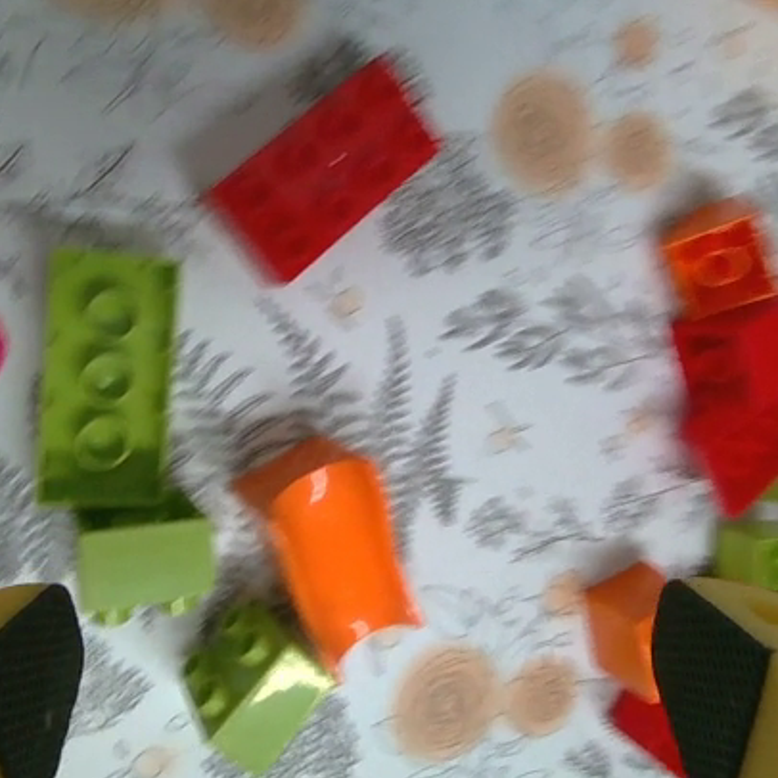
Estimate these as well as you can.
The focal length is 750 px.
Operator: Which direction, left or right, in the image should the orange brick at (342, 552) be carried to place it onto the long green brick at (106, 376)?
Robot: Left.
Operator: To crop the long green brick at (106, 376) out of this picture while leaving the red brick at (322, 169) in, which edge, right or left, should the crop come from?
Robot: Left.
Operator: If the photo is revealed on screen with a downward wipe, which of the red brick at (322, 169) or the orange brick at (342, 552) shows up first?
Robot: The red brick.
